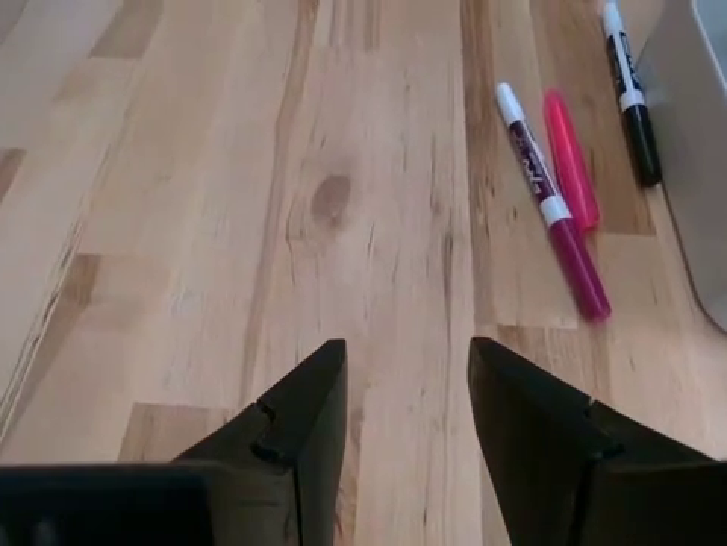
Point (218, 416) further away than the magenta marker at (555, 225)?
no
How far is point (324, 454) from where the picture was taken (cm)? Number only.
7.7
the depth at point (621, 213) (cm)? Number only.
23.2
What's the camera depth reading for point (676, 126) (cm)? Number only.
23.1
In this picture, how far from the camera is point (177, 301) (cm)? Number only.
20.7
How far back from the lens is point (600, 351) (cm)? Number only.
19.9
